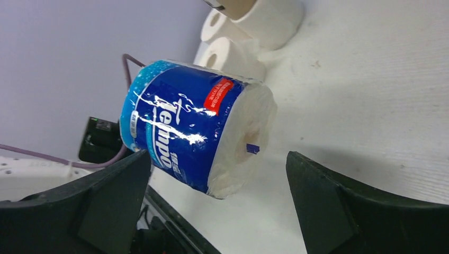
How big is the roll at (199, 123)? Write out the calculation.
Actual span ≈ 12.9 cm
Edge pixels: (127, 93), (264, 150)
Apparent span = √((264 − 127)² + (150 − 93)²) = 148 px
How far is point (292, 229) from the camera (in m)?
0.31
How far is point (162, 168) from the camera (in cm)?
19.7
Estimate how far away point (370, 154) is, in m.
0.27
